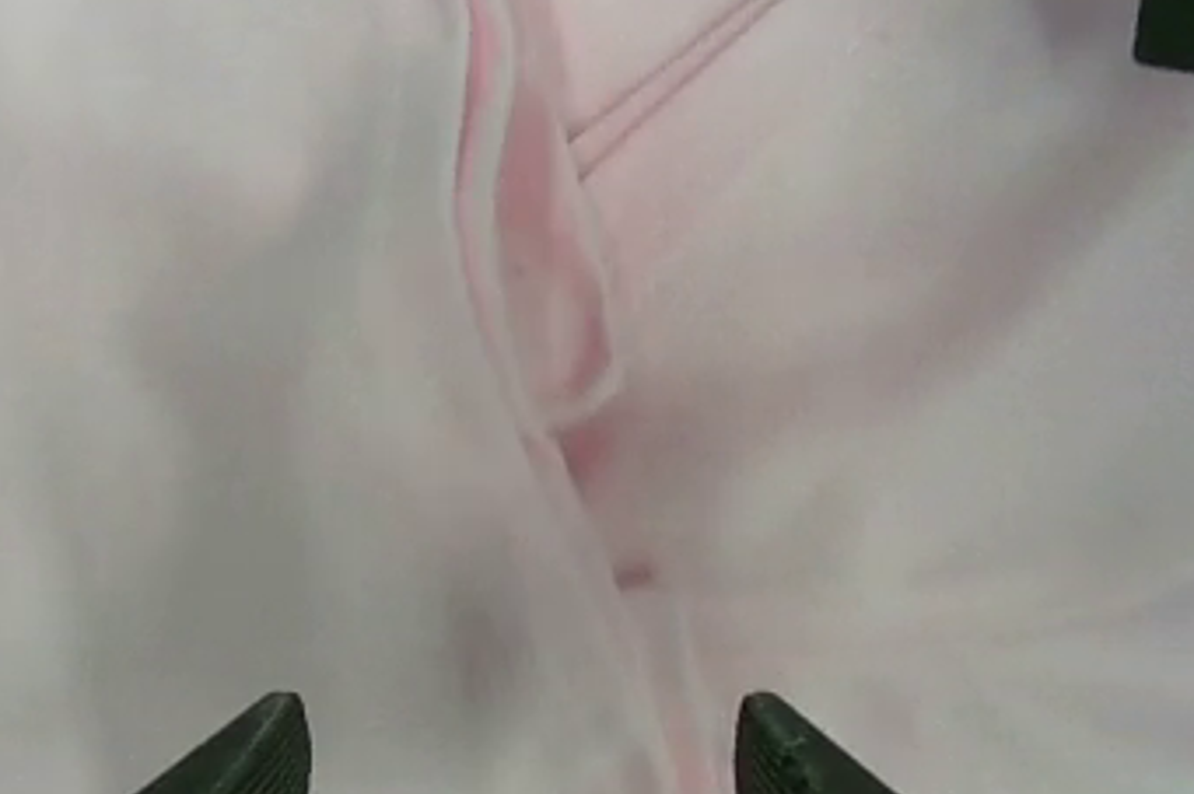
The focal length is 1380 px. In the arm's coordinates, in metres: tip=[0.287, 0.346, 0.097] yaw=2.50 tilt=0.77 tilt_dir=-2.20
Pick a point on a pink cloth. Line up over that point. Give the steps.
Pink cloth: pixel (523, 239)
Going straight down, the gripper lands at: (531, 613)
Error right in the image ≈ -0.002 m
Error up in the image ≈ 0.062 m
Image right, in the arm's axes = (cos(yaw), sin(yaw)) = (cos(2.50), sin(2.50)) = (-0.801, 0.598)
Image up, in the arm's axes = (-sin(yaw), cos(yaw)) = (-0.598, -0.801)
Move = error right × image right + error up × image up = -0.002 × (-0.801, 0.598) + 0.062 × (-0.598, -0.801) = (-0.035, -0.051) m
New position = tip + move = (0.287, 0.346) + (-0.035, -0.051) = (0.252, 0.295) m
Distance to move = √((-0.035)² + (-0.051)²) = 0.062 m
Lined up before moving (within 0.02 m)? 0.062 ≥ 0.02, so no
